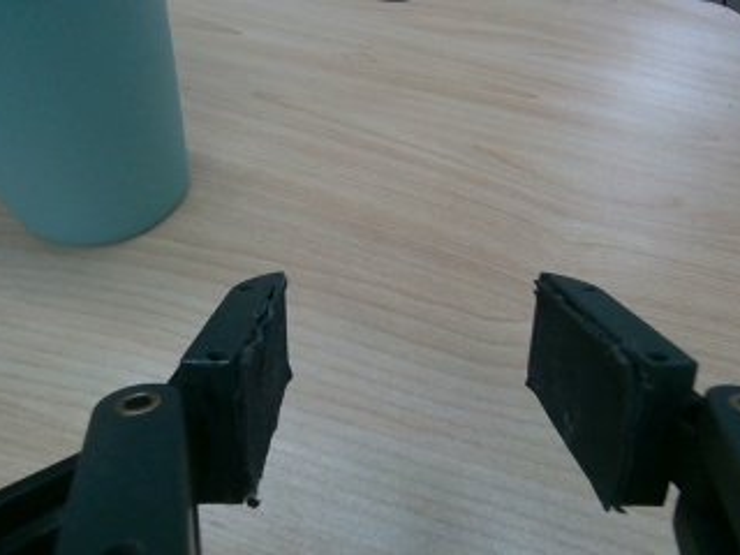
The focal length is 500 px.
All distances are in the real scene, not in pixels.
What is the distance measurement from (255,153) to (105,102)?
8.5 cm

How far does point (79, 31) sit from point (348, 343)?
0.393 ft

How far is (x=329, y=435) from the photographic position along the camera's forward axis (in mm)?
154

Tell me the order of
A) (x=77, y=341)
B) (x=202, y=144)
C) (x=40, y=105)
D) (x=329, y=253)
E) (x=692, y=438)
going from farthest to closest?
(x=202, y=144), (x=329, y=253), (x=77, y=341), (x=40, y=105), (x=692, y=438)

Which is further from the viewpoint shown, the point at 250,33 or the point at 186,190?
the point at 250,33

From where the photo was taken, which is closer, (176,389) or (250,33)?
(176,389)

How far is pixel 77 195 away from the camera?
0.553 feet

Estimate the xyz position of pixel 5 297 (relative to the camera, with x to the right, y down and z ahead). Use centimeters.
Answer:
(-12.8, 0.7, 17.5)

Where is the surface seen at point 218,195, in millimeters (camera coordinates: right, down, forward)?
(-64, -35, 213)

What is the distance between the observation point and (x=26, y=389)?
0.155 meters

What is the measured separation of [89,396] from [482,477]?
0.405 feet

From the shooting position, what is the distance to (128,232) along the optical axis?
0.628ft

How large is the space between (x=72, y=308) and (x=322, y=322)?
0.286 feet

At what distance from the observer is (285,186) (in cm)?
21.9

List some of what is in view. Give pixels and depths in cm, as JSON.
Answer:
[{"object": "cup", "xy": [52, 109], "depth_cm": 14.2}]

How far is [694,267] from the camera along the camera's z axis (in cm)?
20.8

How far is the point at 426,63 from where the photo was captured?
0.289m

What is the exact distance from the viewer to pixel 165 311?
0.579 ft
